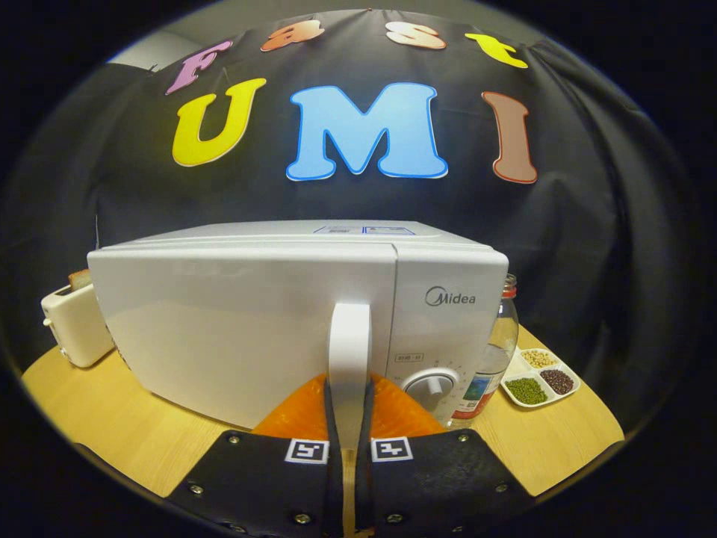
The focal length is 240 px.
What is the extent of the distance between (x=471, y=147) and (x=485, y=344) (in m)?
0.49

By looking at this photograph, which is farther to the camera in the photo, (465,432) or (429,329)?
(429,329)

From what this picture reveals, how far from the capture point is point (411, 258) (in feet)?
0.42

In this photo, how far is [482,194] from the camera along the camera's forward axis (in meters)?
0.46

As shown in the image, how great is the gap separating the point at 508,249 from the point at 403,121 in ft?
1.31

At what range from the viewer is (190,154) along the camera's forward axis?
48.8cm

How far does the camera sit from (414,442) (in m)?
0.07

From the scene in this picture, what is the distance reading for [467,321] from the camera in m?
0.14

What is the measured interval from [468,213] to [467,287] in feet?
1.36

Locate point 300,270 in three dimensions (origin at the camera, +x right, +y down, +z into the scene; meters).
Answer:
(-0.031, 0.001, 0.129)

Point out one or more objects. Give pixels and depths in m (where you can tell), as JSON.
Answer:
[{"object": "round wooden table", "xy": [111, 418]}, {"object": "round dial", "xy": [432, 385], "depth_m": 0.146}, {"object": "white toaster", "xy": [76, 323]}, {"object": "clear bottle", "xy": [491, 359]}, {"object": "white microwave", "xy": [253, 314], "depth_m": 0.139}]

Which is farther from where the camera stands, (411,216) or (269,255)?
(411,216)

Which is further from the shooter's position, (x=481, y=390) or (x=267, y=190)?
(x=267, y=190)

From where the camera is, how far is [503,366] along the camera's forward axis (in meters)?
0.18

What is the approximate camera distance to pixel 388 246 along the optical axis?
136mm

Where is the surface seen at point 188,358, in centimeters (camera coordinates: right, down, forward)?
(-14.2, 8.5, 15.6)

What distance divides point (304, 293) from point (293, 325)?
26mm

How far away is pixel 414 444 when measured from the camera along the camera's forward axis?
0.06m
